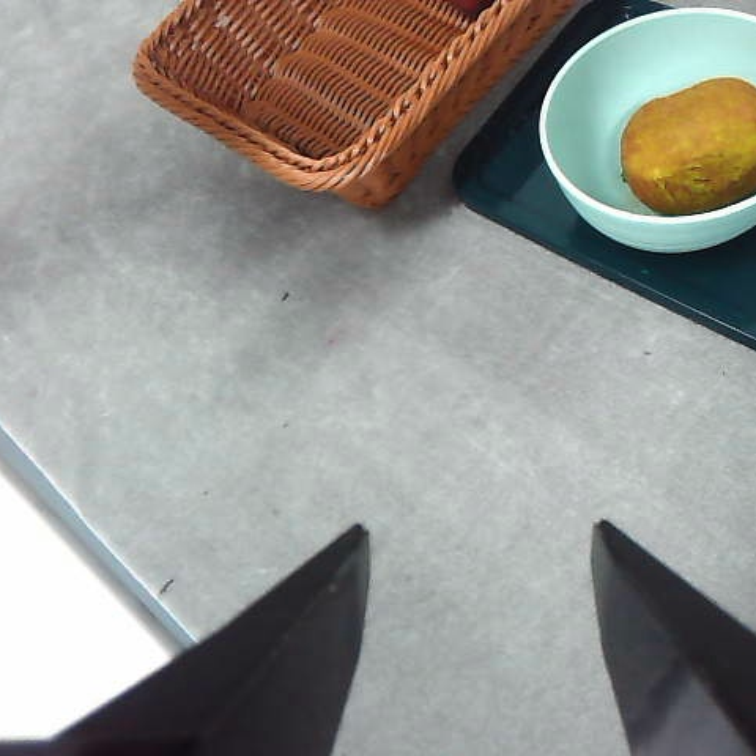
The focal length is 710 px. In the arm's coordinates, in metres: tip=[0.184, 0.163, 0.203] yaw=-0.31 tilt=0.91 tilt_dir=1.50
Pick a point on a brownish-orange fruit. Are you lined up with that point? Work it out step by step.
Brownish-orange fruit: pixel (704, 145)
Going straight down, the gripper lands at: (606, 672)
Offset right in the image: about 0.064 m
Offset up in the image: about 0.205 m
Image right, in the arm's axes = (cos(yaw), sin(yaw)) = (cos(-0.31), sin(-0.31)) = (0.952, -0.305)
Image up, in the arm's axes = (-sin(yaw), cos(yaw)) = (0.305, 0.952)
Move = offset right * image right + offset up * image up = 0.064 * (0.952, -0.305) + 0.205 * (0.305, 0.952) = (0.123, 0.176) m
Target = tip + move = (0.184, 0.163) + (0.123, 0.176) = (0.307, 0.339) m
Distance to move = sqrt(0.123^2 + 0.176^2) = 0.215 m
Lined up (within 0.02 m)? 0.215 >= 0.02, so no
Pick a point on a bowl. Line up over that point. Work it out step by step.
Bowl: pixel (651, 55)
Going straight down, the gripper lands at: (606, 672)
Offset right in the image: about 0.048 m
Offset up in the image: about 0.269 m
Image right, in the arm's axes = (cos(yaw), sin(yaw)) = (cos(-0.31), sin(-0.31)) = (0.952, -0.305)
Image up, in the arm's axes = (-sin(yaw), cos(yaw)) = (0.305, 0.952)
Move = offset right * image right + offset up * image up = 0.048 * (0.952, -0.305) + 0.269 * (0.305, 0.952) = (0.128, 0.241) m
Target = tip + move = (0.184, 0.163) + (0.128, 0.241) = (0.312, 0.404) m
Distance to move = sqrt(0.128^2 + 0.241^2) = 0.273 m
Already lined up (within 0.02 m)? 0.273 >= 0.02, so no
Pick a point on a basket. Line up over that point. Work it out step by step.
Basket: pixel (336, 93)
Going straight down, the gripper lands at: (606, 672)
Offset right in the image: about -0.135 m
Offset up in the image: about 0.325 m
Image right, in the arm's axes = (cos(yaw), sin(yaw)) = (cos(-0.31), sin(-0.31)) = (0.952, -0.305)
Image up, in the arm's axes = (-sin(yaw), cos(yaw)) = (0.305, 0.952)
Move = offset right * image right + offset up * image up = -0.135 * (0.952, -0.305) + 0.325 * (0.305, 0.952) = (-0.029, 0.351) m
Target = tip + move = (0.184, 0.163) + (-0.029, 0.351) = (0.155, 0.514) m
Distance to move = sqrt((-0.029)^2 + 0.351^2) = 0.352 m
Already lined up (within 0.02 m)? 0.352 >= 0.02, so no
